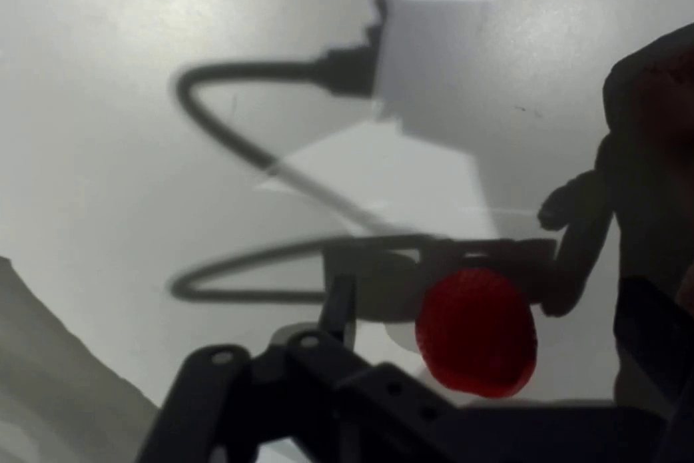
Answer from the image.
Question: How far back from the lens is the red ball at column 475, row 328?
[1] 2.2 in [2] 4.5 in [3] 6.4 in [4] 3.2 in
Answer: 3

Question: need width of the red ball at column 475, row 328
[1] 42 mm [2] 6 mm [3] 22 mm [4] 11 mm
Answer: 1

